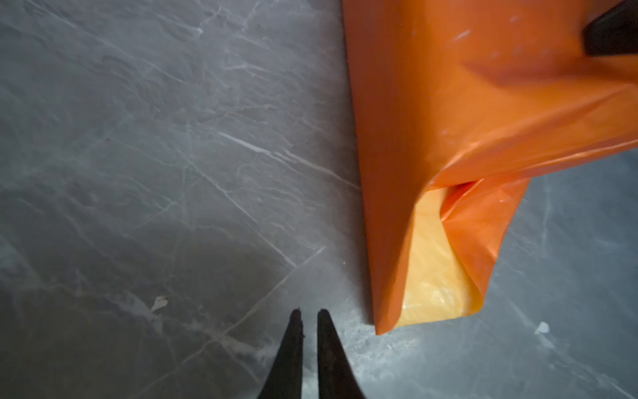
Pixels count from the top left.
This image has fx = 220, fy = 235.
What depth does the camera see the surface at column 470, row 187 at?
6.0 inches.
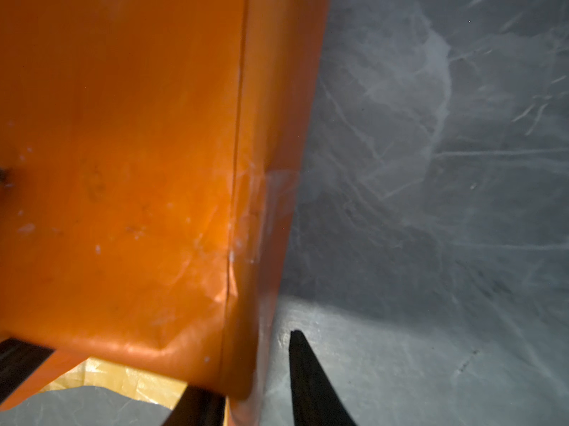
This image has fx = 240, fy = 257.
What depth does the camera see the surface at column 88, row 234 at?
2.6 inches.
